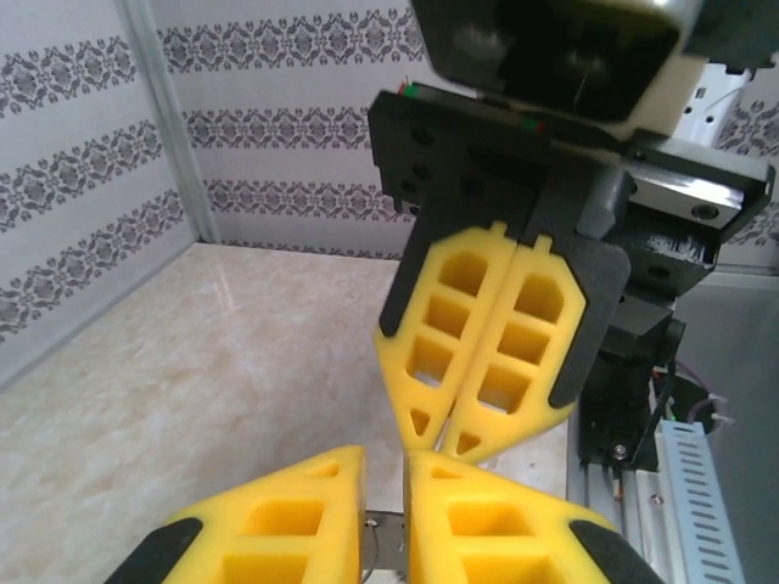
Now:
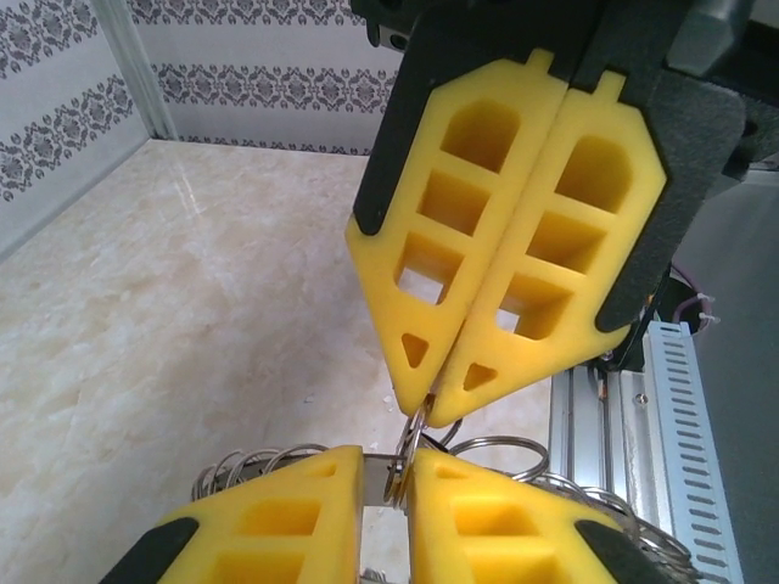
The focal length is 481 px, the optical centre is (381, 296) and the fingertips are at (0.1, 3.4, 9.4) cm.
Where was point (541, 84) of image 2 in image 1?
[500, 242]
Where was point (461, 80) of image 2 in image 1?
[449, 239]
